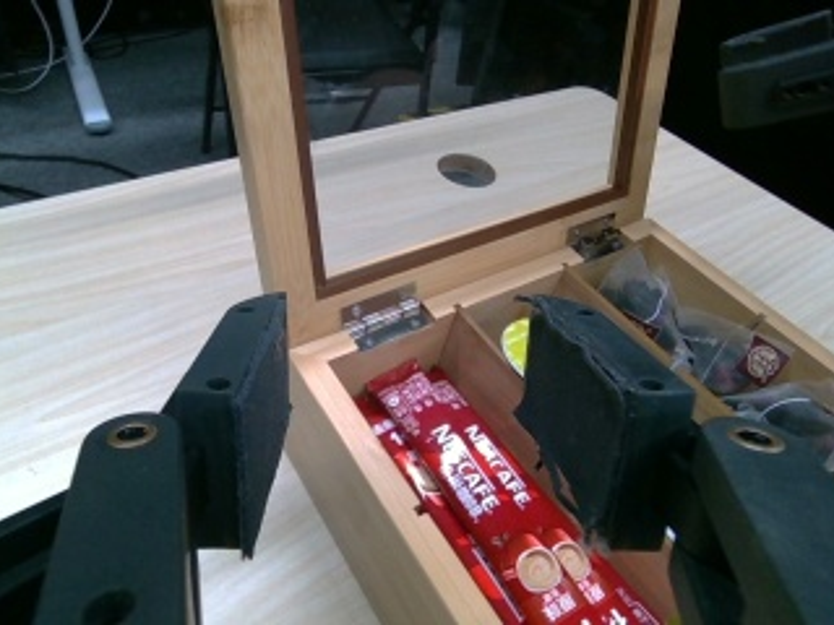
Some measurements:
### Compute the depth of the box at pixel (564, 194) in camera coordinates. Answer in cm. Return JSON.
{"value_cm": 29.3}

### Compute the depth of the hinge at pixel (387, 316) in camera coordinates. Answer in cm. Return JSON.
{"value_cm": 24.4}

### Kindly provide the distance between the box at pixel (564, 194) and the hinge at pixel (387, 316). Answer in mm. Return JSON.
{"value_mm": 123}

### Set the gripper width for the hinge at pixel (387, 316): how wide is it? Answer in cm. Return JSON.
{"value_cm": 1.9}

